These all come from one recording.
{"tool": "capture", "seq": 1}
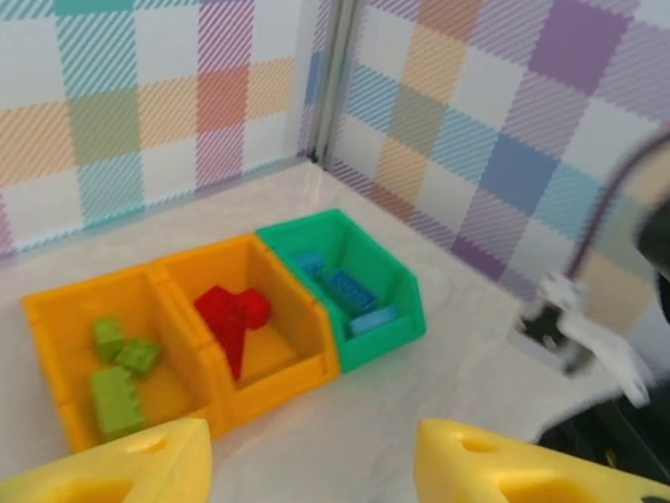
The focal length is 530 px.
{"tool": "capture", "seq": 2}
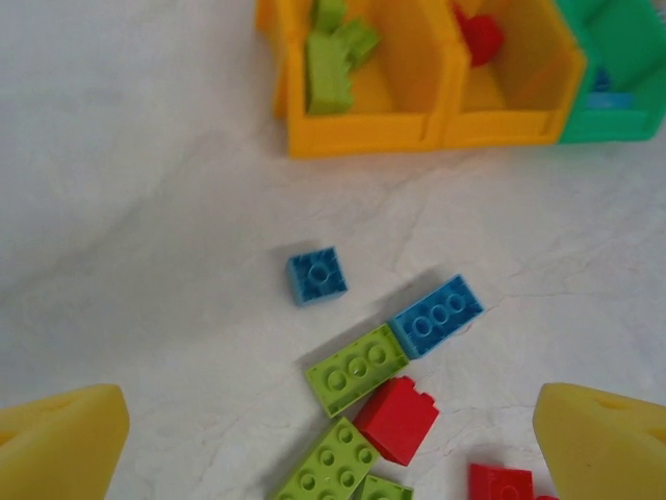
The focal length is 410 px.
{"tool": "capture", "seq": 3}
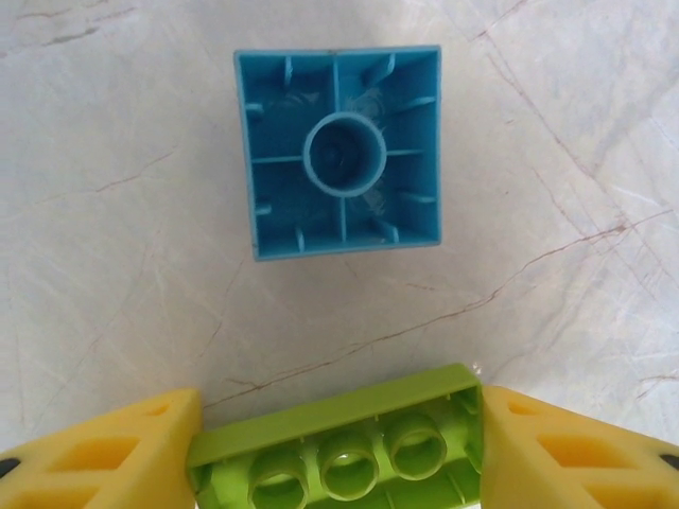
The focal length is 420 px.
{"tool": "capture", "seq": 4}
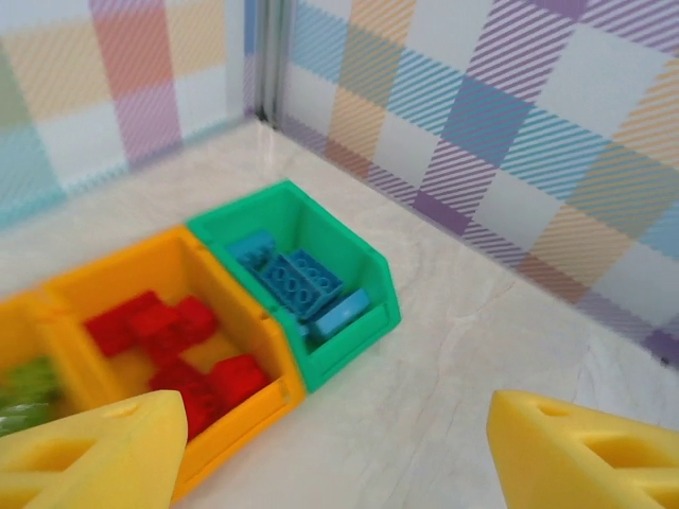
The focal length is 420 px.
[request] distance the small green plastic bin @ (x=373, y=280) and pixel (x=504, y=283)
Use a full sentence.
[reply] The segment joining the small green plastic bin @ (x=373, y=280) and pixel (x=504, y=283) has a length of 19.7 centimeters.
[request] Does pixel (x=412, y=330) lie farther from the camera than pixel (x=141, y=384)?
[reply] yes
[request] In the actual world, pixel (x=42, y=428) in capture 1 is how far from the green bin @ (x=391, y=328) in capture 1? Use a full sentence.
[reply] Measured point to point, pixel (x=42, y=428) in capture 1 and the green bin @ (x=391, y=328) in capture 1 are 34.1 centimeters apart.
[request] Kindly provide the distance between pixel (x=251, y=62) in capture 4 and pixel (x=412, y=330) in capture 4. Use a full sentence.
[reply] The 3D distance between pixel (x=251, y=62) in capture 4 and pixel (x=412, y=330) in capture 4 comes to 47.4 centimeters.
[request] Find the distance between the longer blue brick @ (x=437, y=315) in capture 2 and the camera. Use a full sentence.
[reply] The longer blue brick @ (x=437, y=315) in capture 2 sits 28.3 centimeters from the camera.
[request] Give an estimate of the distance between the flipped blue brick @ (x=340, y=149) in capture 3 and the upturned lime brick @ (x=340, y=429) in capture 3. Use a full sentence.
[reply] From the flipped blue brick @ (x=340, y=149) in capture 3 to the upturned lime brick @ (x=340, y=429) in capture 3 it is 5.8 centimeters.
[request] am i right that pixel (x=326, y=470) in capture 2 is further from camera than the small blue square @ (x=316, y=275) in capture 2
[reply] no
